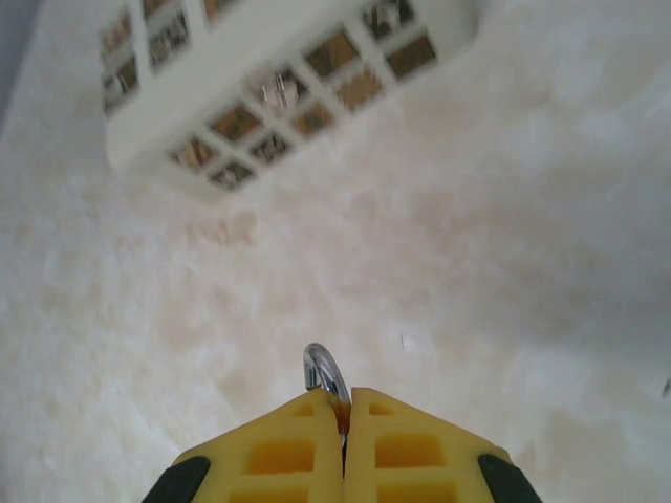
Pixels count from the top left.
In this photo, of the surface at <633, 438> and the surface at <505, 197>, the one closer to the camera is the surface at <633, 438>.
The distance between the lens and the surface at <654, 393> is 172 millimeters.
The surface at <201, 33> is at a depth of 249 millimeters.
